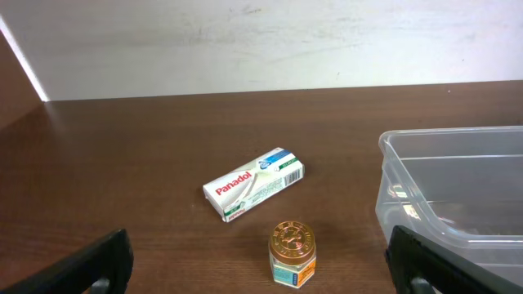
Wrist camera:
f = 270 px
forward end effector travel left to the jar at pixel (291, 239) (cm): 9.7
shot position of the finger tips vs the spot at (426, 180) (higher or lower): lower
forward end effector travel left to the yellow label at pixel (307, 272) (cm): 9.0
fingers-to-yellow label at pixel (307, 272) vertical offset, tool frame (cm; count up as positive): -12.9
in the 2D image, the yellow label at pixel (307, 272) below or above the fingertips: below
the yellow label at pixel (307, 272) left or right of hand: right
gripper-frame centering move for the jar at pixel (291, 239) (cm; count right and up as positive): +2.5, -9.7
